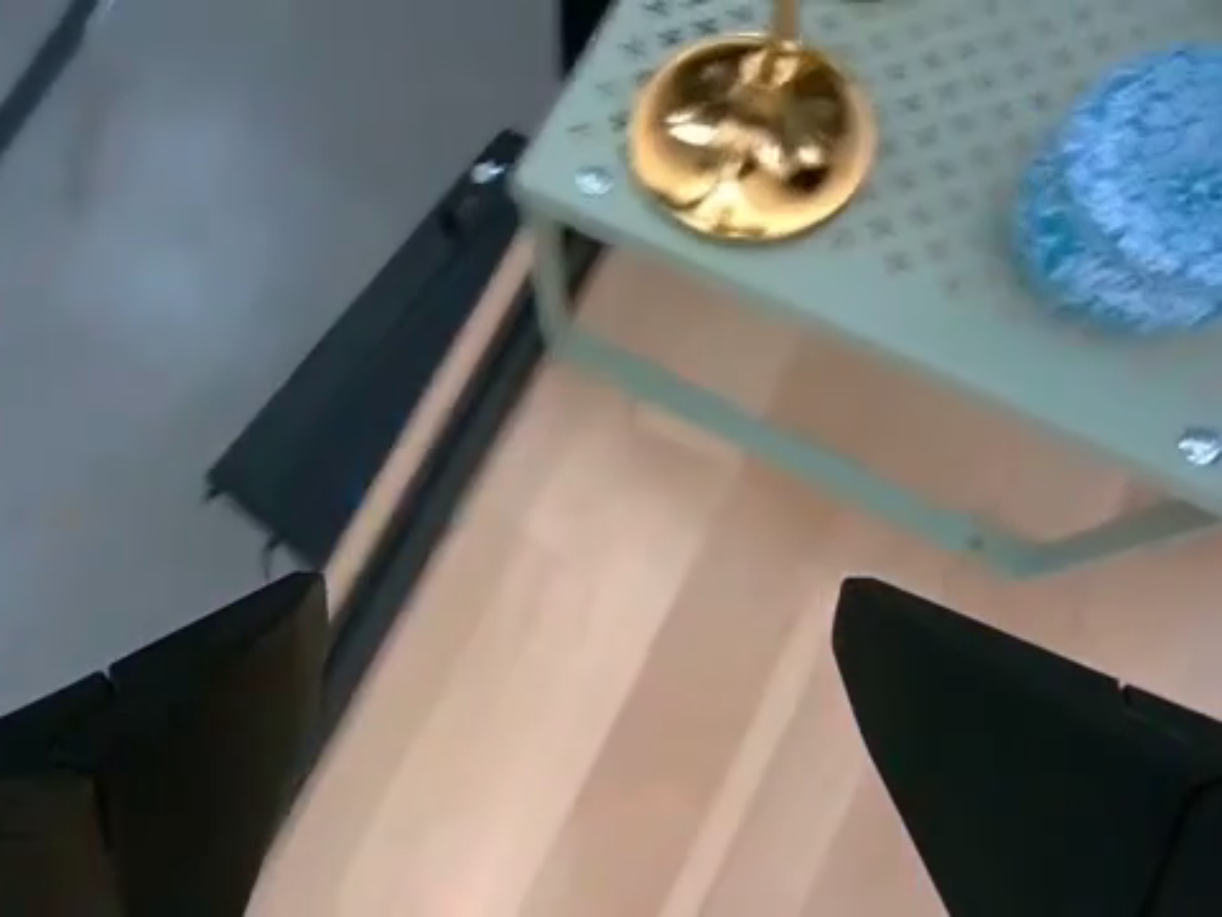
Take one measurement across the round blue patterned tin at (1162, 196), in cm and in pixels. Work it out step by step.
True size ≈ 6.3 cm
Opposite edges: (1162, 54), (1162, 329)
Size in pixels = 329 - 54 = 275 px
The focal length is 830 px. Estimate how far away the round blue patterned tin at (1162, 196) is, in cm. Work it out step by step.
Depth = focal length · true size / size in pixels = 830 · 6.3 / 275 = 19.0 cm
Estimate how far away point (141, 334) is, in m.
1.336
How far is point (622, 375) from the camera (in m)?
0.367
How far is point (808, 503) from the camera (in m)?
0.345
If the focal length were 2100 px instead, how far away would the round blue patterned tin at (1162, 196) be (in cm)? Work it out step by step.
Depth = focal length · true size / size in pixels = 2100 · 6.3 / 275 = 48.1 cm
